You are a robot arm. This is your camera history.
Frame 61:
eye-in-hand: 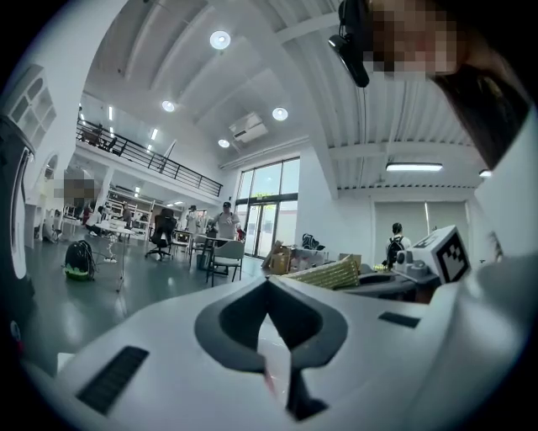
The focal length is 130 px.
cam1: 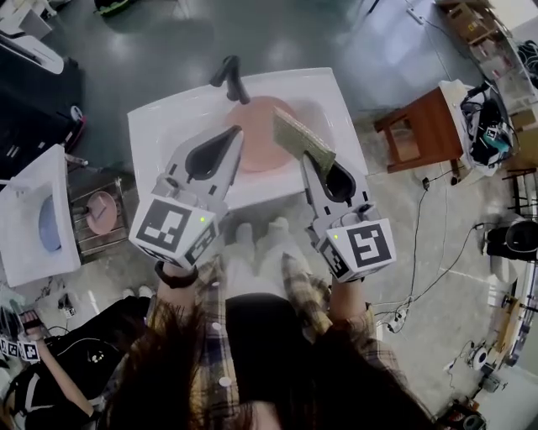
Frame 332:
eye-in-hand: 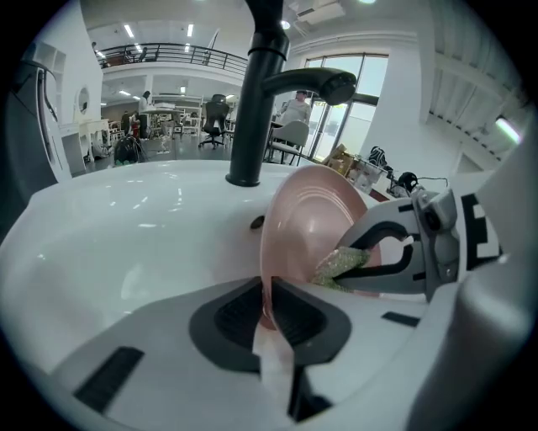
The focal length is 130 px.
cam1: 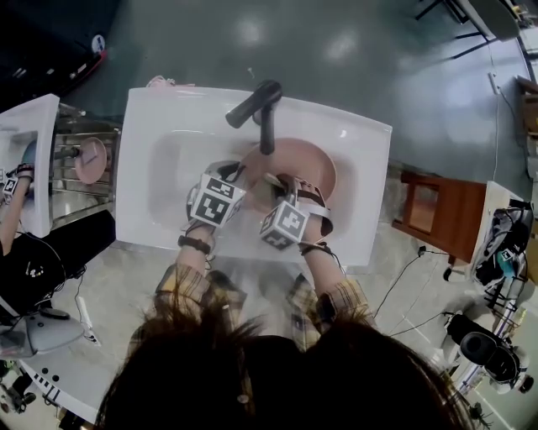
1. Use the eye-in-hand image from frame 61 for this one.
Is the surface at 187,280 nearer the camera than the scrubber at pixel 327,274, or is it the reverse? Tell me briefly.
The scrubber at pixel 327,274 is nearer.
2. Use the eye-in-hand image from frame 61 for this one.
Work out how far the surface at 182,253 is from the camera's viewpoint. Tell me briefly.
I'd say 332 cm.
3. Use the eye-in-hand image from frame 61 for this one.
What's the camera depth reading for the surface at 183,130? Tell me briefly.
I'd say 456 cm.
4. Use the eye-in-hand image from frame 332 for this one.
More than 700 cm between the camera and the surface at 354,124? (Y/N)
N
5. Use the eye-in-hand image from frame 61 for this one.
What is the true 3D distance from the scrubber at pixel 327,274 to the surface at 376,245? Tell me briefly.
Estimated: 390 cm.
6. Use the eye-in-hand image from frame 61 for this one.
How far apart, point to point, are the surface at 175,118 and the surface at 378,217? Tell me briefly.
The distance is about 840 cm.
